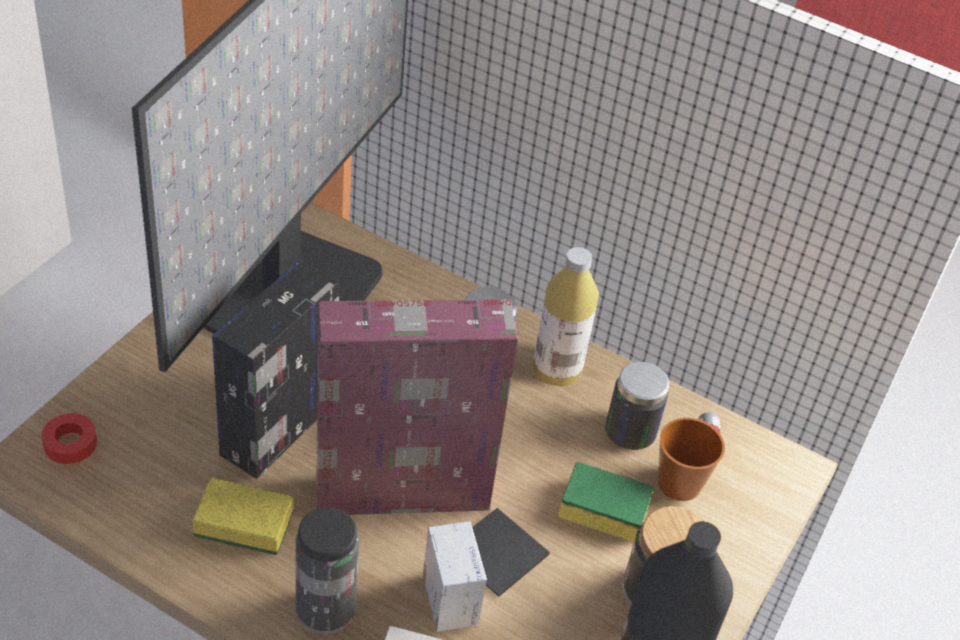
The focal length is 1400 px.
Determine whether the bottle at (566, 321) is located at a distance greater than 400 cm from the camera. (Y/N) N
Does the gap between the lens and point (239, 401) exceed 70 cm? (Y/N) Y
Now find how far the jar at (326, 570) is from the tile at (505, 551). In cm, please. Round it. 26 cm
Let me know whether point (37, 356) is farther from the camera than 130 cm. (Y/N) Y
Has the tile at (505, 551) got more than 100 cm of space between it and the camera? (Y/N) Y
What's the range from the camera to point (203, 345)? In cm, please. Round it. 178 cm
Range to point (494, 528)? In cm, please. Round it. 162 cm
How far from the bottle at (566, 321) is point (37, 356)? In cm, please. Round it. 138 cm
